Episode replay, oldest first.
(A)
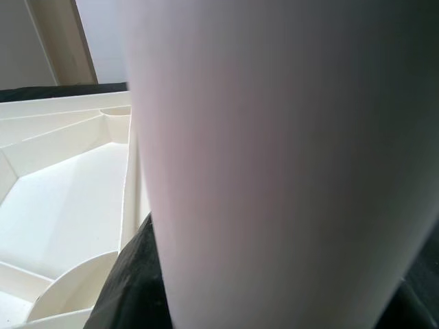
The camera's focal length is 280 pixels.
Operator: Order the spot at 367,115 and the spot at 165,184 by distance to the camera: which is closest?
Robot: Pretty sure it's the spot at 367,115.
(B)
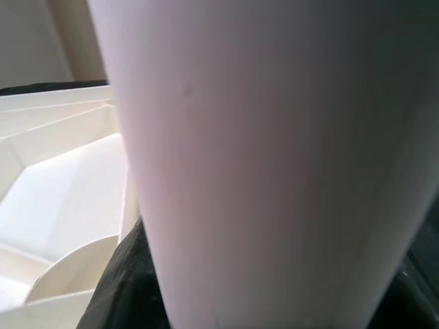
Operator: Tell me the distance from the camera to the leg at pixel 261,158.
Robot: Around 4.9 cm.
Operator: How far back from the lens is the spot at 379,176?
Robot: The depth is 5.1 cm.
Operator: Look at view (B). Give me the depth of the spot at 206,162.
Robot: I'd estimate 5.4 cm.
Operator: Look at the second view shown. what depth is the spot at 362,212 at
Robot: The depth is 5.4 cm.
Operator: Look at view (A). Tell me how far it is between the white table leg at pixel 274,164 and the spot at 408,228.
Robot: ~3.6 cm
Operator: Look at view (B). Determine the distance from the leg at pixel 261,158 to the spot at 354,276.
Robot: ~3.6 cm
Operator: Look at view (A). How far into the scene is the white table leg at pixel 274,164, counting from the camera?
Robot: About 5.1 cm.
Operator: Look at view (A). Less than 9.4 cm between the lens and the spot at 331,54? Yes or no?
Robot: Yes.
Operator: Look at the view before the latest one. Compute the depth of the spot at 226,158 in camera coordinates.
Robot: I'd estimate 5.5 cm.
